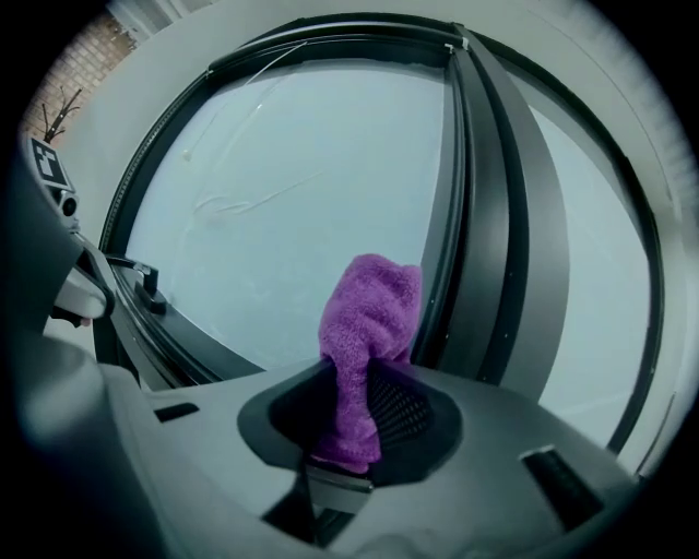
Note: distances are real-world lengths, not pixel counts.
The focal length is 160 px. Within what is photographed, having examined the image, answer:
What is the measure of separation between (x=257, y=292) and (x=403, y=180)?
23.7 centimetres

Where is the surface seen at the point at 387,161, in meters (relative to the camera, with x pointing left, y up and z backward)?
(-0.050, 0.159, -0.195)

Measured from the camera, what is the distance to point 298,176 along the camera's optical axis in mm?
205

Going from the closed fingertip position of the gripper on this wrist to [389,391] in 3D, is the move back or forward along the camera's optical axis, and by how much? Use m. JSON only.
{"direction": "back", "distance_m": 0.028}

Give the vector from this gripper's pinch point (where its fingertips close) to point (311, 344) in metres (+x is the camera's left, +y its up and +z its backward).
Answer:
(0.038, -0.026, -0.076)

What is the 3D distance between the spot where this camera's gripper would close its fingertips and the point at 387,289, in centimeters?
5.5

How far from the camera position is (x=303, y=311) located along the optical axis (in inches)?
7.36

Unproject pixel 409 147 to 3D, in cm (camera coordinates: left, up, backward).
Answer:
(-8.4, 18.7, -19.4)

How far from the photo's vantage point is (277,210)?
0.666 feet

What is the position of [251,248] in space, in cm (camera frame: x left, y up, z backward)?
(13.3, 3.9, -20.1)

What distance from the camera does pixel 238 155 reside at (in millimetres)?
225

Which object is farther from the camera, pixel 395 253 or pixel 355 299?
pixel 395 253

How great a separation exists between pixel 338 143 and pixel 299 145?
0.202ft

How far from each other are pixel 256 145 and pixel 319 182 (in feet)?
0.551

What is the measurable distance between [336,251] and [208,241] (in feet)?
0.702

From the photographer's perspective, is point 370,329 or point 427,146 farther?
point 427,146

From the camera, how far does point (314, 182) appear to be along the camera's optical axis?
0.662 feet

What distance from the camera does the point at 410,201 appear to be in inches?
7.35

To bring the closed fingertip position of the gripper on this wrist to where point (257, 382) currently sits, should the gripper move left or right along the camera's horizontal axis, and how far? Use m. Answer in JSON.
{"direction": "left", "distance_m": 0.034}

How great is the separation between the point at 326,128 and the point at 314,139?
3.0 cm

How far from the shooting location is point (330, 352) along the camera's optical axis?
10.3 centimetres

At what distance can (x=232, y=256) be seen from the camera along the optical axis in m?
0.204

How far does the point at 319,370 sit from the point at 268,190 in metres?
0.240

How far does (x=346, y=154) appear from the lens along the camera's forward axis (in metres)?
0.202
